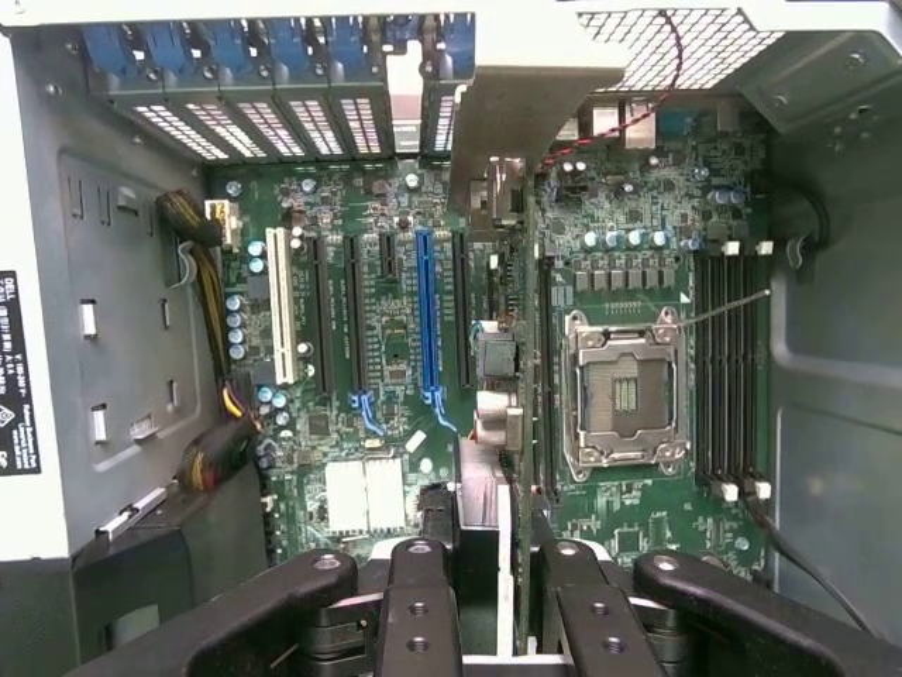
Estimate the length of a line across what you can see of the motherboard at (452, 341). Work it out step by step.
Physical span ≈ 31.5 cm
Edges: (231, 340), (766, 343)
Span in pixels = √((766 - 231)² + (343 - 340)²) = 535 px
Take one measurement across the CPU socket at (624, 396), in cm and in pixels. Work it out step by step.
Physical span ≈ 8.2 cm
Edges: (622, 326), (626, 464)
Span in pixels = √((626 - 622)² + (464 - 326)²) = 138 px
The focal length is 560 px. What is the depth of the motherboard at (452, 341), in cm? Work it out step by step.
Distance = focal length · physical span / span in pixels = 560 · 31.5 / 535 = 33.0 cm
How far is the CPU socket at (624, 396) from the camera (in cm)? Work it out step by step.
Distance = focal length · physical span / span in pixels = 560 · 8.2 / 138 = 33.3 cm
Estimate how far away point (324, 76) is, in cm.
20.4
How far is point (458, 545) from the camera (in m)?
0.117
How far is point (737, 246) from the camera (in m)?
0.308
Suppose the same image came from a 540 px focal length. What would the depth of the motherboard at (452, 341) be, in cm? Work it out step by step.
Distance = focal length · physical span / span in pixels = 540 · 31.5 / 535 = 31.8 cm
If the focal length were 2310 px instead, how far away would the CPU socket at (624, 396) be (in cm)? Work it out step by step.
Distance = focal length · physical span / span in pixels = 2310 · 8.2 / 138 = 137.3 cm
